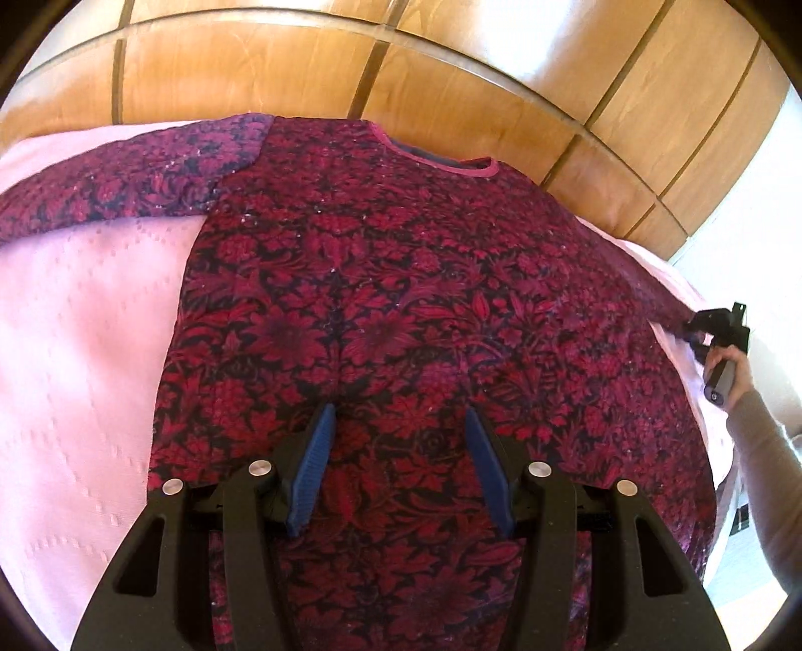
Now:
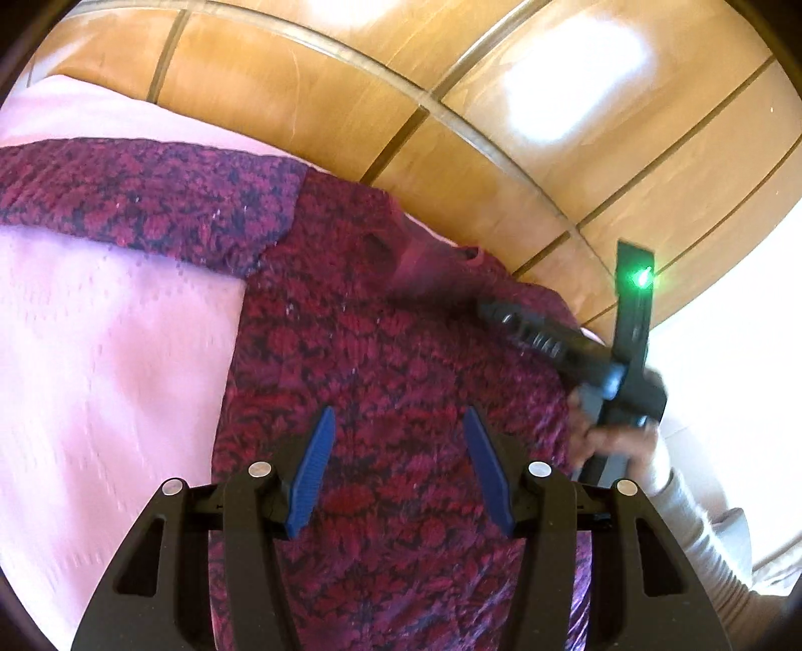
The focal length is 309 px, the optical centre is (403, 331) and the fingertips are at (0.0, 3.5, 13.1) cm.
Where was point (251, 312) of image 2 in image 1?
[203, 232]
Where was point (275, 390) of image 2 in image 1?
[229, 303]
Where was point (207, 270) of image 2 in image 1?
[167, 217]
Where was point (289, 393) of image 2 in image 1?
[245, 303]
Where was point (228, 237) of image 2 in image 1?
[182, 177]
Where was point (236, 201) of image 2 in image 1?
[193, 152]
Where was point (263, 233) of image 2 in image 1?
[219, 165]
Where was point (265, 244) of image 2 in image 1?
[223, 174]
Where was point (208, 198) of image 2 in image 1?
[165, 159]
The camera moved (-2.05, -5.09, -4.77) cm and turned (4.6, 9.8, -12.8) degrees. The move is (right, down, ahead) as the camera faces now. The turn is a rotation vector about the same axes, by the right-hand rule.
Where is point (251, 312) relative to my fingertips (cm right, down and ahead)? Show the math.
Same point in image 1: (203, 232)
Lens distortion: too large to triangulate
Depth by eye ≈ 15.7 cm
Right of the camera ≈ -8.4 cm
Down from the camera ≈ -1.1 cm
From the fingertips = (right, down, depth) - fingertips = (-8.4, -1.1, 15.7) - (0.0, 3.5, 13.1) = (-8.4, -4.6, 2.6) cm
Would the fingertips close on that exact spot? no
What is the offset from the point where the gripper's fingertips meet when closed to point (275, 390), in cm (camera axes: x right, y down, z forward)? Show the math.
Same point in image 1: (229, 303)
Lens distortion: too large to triangulate
Depth by eye ≈ 14.6 cm
Right of the camera ≈ -6.5 cm
Down from the camera ≈ 3.0 cm
From the fingertips = (right, down, depth) - fingertips = (-6.5, 3.0, 14.6) - (0.0, 3.5, 13.1) = (-6.5, -0.5, 1.5) cm
Would the fingertips close on that exact spot? no
